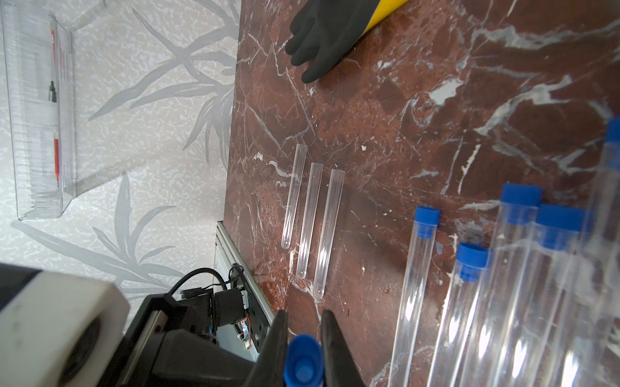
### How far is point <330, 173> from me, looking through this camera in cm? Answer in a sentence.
Measured from the camera, point <330, 173> is 26.1 centimeters away.

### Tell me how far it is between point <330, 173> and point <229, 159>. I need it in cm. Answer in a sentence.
A straight line from point <330, 173> to point <229, 159> would be 42.7 centimeters long.

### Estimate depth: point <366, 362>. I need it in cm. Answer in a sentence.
Relative to the camera, point <366, 362> sits at a depth of 21.5 centimeters.

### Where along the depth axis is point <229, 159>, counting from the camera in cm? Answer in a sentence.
Looking through the camera, point <229, 159> is about 61.0 centimeters away.

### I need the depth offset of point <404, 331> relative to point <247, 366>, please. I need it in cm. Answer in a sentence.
Depth-wise, point <404, 331> exceeds point <247, 366> by 6.5 centimeters.

